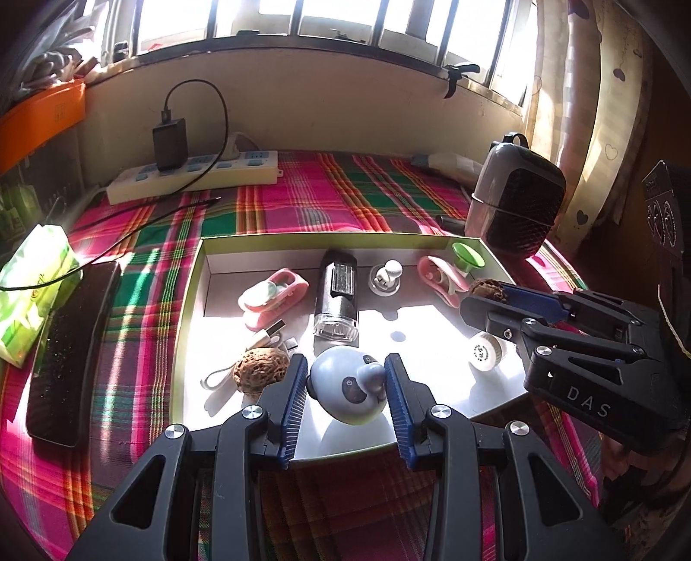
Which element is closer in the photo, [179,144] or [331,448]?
[331,448]

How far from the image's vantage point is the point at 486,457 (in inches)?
2.42

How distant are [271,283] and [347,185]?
23.6 cm

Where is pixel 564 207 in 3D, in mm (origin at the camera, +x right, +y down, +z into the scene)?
(418, -164, 359)

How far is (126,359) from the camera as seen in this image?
0.130 metres

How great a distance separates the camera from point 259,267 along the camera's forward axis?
0.641 ft

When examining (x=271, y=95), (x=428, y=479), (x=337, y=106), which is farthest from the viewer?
(x=337, y=106)

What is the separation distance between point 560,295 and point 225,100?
1.607 ft

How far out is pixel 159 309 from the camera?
0.161 meters

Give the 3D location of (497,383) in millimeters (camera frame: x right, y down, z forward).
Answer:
(111, 65, 163)

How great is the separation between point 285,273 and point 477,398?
15.6 centimetres

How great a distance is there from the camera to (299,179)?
1.107 ft

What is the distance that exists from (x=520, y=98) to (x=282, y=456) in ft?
2.599

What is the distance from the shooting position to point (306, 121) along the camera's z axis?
385 mm

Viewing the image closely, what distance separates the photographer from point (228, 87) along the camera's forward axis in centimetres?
29.9

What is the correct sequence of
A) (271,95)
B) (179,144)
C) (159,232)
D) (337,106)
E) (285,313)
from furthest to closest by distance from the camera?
(337,106) > (271,95) > (179,144) > (159,232) > (285,313)

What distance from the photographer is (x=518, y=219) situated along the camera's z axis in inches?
9.37

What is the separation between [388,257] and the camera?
0.220 m

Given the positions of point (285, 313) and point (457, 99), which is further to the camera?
point (457, 99)

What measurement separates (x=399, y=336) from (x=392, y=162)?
15.49 inches

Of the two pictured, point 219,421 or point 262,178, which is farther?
point 262,178

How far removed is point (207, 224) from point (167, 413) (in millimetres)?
186

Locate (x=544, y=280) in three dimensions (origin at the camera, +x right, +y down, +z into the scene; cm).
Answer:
(26.0, -1.7, 27.6)
